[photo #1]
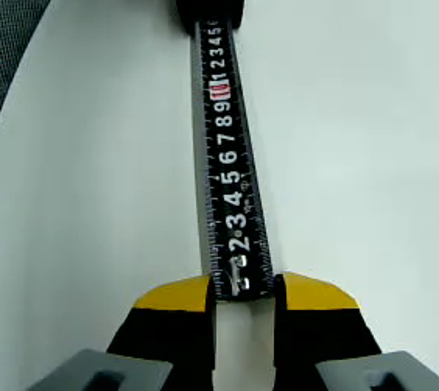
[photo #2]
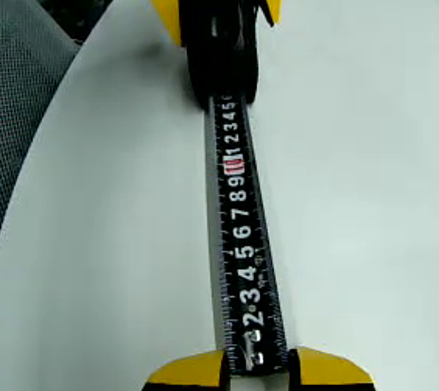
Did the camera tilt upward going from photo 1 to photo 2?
yes
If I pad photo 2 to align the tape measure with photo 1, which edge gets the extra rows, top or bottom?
bottom
